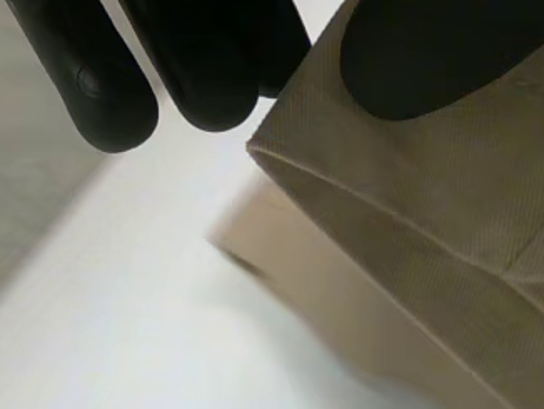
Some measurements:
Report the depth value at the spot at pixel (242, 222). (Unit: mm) approximately 407 millimetres
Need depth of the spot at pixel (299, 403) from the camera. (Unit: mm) approximately 301 millimetres
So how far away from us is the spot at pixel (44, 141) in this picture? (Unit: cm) approximately 62.7 centimetres
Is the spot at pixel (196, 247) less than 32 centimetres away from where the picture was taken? no
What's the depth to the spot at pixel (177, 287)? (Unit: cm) approximately 41.7 centimetres
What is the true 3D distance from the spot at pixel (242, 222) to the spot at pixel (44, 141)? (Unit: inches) approximately 12.0 inches
